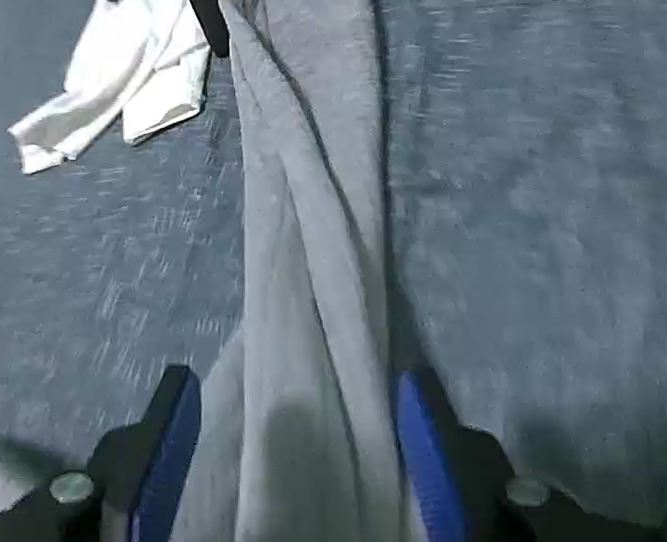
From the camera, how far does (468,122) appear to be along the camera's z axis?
273 millimetres

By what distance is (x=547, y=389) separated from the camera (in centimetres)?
21.3

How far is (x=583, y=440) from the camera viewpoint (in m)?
0.200

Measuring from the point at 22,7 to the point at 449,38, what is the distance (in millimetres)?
443

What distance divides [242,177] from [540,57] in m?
0.174

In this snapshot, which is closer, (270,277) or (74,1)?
(270,277)

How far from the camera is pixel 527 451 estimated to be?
205 mm

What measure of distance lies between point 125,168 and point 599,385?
0.282 metres

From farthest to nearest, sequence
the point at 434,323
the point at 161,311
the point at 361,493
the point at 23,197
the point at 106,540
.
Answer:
the point at 23,197, the point at 161,311, the point at 434,323, the point at 361,493, the point at 106,540

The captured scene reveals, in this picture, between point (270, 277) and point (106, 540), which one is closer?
point (106, 540)

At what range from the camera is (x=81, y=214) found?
1.046 feet

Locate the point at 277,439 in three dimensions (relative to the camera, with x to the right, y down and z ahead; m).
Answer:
(-0.020, 0.063, 0.205)

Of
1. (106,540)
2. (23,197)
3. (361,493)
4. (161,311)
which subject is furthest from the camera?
(23,197)

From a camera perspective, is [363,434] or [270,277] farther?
[270,277]

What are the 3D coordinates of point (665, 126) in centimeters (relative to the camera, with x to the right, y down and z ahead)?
(16.4, -6.8, 23.9)

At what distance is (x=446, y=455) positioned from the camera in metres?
0.092

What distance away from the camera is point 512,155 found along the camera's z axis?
258mm

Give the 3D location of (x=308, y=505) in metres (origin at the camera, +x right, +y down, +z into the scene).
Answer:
(-0.008, 0.085, 0.194)

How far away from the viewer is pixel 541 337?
0.222 m

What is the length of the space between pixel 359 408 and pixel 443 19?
22.6 centimetres

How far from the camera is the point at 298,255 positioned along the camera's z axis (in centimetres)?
24.4

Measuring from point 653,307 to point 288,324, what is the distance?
0.153 metres

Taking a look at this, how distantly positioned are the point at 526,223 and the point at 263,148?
0.131 meters
